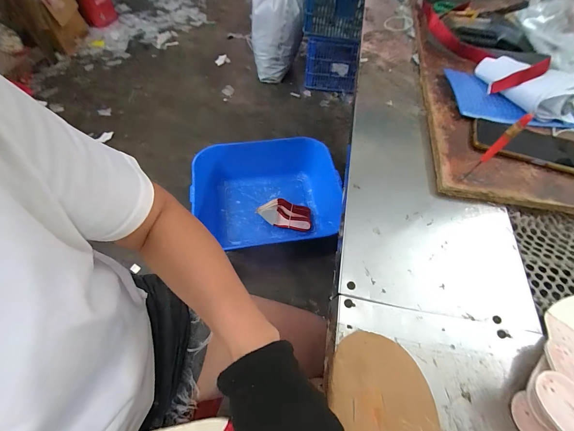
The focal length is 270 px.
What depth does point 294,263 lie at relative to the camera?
1.120 metres

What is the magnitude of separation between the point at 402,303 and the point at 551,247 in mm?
256

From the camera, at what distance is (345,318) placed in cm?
31.4

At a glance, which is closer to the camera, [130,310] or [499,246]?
[130,310]

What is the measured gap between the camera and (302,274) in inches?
43.42

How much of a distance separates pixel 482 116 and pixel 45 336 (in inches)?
24.70

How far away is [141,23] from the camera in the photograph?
208.0 cm

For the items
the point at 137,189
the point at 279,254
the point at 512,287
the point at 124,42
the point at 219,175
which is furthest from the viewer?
the point at 124,42

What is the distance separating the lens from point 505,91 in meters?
0.489

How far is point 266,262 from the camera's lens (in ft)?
3.728

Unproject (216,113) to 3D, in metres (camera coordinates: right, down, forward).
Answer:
(-0.418, -0.603, 1.595)

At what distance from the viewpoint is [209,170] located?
1214 mm

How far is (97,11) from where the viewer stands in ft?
6.546

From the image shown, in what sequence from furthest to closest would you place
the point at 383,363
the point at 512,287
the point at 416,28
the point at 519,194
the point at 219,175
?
the point at 219,175
the point at 416,28
the point at 519,194
the point at 512,287
the point at 383,363

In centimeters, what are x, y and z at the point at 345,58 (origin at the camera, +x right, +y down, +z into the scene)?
(33.8, -89.9, 155.5)

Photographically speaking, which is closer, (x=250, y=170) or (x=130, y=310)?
(x=130, y=310)

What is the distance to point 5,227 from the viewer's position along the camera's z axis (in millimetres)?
151

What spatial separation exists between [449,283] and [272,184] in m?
1.042

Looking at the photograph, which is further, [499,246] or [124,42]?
[124,42]

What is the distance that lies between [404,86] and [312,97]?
1.194m

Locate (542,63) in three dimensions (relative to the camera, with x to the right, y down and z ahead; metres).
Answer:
(0.435, -0.258, 0.461)

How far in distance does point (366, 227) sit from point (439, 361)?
0.176 m

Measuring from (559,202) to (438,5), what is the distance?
619 mm
